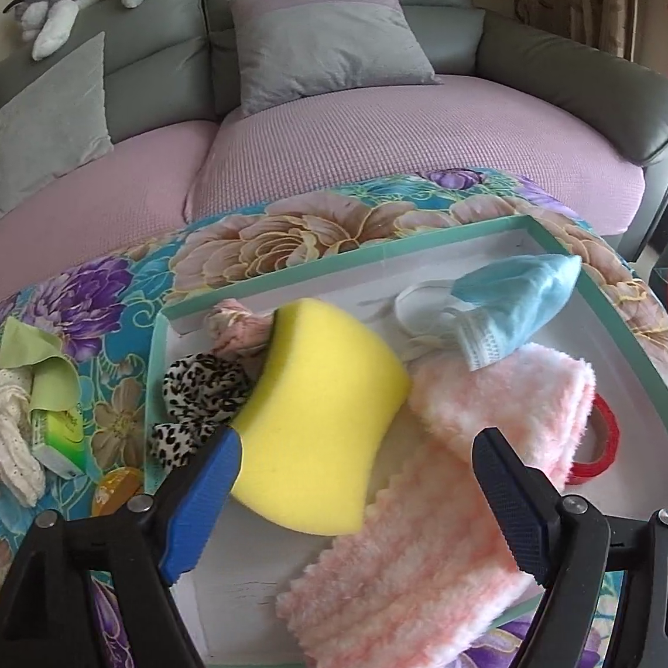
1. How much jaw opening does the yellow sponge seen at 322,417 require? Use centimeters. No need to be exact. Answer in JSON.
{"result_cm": 6}
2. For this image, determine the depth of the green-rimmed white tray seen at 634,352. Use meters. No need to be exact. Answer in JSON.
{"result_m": 0.17}
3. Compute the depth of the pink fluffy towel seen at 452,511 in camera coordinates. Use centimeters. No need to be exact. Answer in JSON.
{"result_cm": 15}
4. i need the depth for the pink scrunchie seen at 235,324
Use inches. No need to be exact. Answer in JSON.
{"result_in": 7}
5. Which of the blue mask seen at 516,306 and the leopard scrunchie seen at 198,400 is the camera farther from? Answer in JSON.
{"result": "leopard scrunchie"}
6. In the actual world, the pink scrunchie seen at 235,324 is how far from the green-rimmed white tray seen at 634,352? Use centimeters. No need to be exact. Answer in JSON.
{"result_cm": 24}
